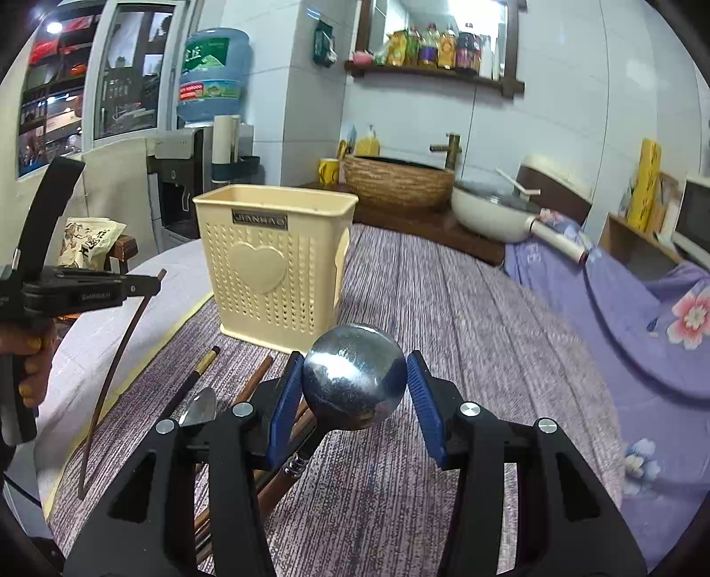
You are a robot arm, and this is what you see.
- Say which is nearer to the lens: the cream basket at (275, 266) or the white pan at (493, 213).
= cream basket
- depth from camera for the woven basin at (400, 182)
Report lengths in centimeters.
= 73.2
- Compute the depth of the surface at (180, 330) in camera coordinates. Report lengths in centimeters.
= 27.6
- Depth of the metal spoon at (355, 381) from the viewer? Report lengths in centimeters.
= 10.4
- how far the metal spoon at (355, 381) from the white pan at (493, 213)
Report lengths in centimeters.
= 66.7
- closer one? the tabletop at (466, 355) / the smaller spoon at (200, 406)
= smaller spoon
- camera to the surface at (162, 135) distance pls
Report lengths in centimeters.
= 74.2
